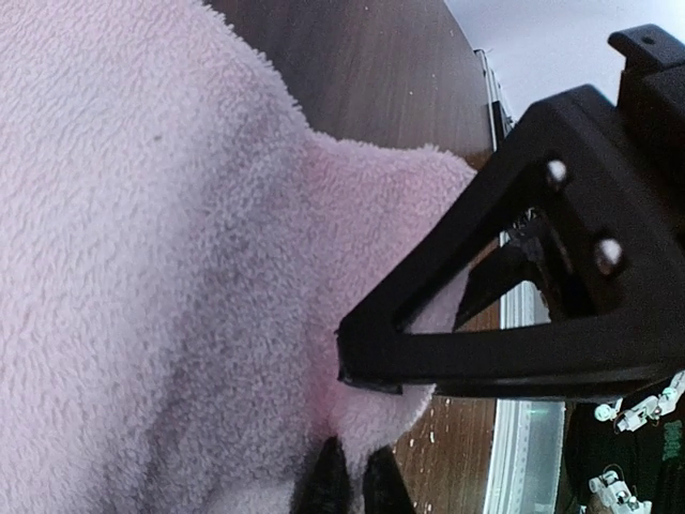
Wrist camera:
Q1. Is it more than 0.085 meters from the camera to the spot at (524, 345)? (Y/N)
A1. N

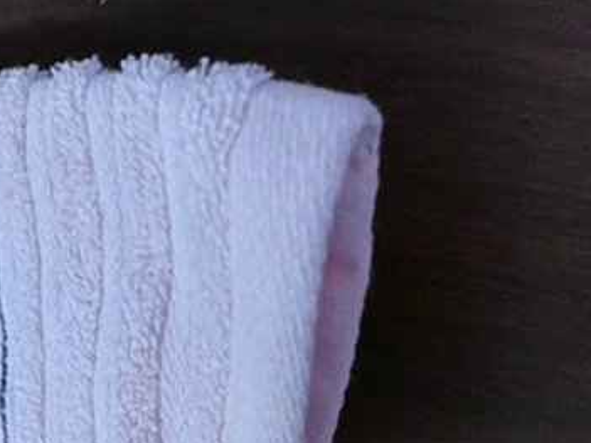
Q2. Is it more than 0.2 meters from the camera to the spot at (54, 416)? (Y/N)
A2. N

